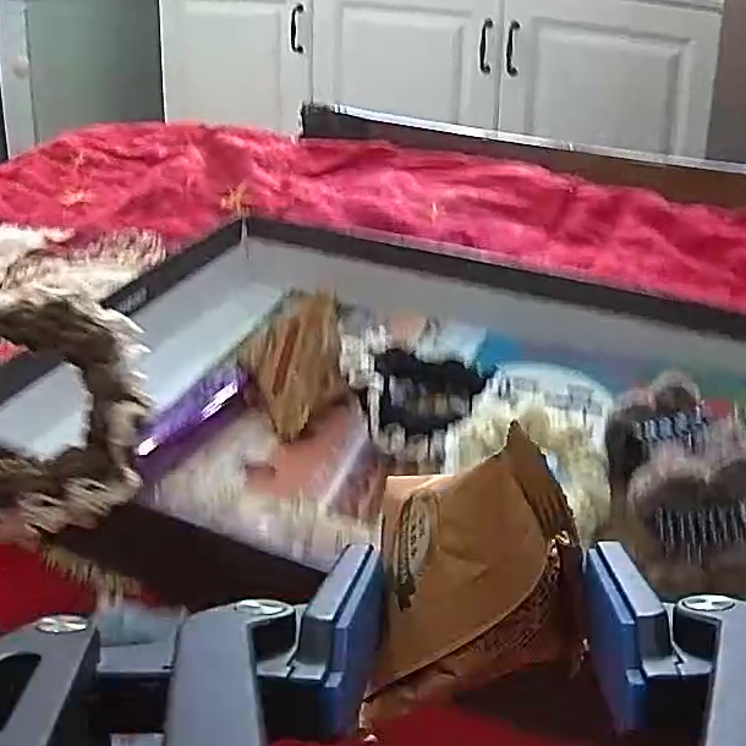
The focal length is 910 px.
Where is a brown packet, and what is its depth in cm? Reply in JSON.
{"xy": [481, 548], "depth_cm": 13.6}
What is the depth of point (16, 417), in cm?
33.0
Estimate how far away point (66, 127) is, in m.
2.076
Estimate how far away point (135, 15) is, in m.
2.124
